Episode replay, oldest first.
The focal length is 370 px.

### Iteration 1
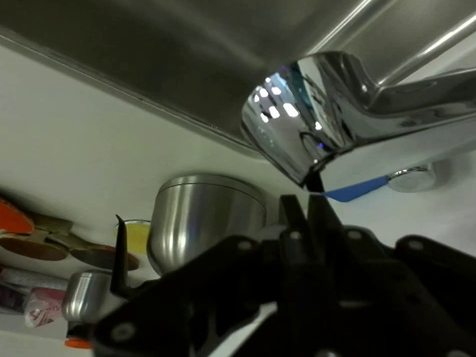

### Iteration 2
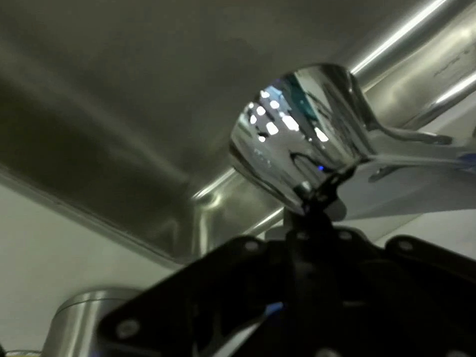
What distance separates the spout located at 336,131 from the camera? 138 mm
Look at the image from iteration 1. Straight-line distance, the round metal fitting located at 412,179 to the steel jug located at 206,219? 241 mm
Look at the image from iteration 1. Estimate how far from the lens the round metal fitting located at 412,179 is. 346 mm
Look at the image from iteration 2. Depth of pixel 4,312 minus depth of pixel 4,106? 85 mm
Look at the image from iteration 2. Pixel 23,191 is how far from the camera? 348 mm
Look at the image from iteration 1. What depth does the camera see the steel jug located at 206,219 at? 466 mm
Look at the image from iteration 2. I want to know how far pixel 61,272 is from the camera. 419 mm
